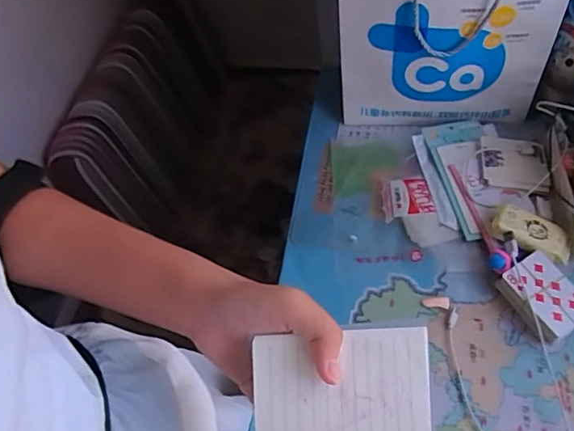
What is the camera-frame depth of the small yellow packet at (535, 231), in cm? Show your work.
Edges: (492, 219), (570, 252)
Real size across the view ≈ 9.9 cm
Size in the image = sqrt((570 - 492)^2 + (252 - 219)^2) = 85 px
Focal length ≈ 520 px
Depth = focal length * real size / size in the image = 520 * 9.9 / 85 = 60.6 cm
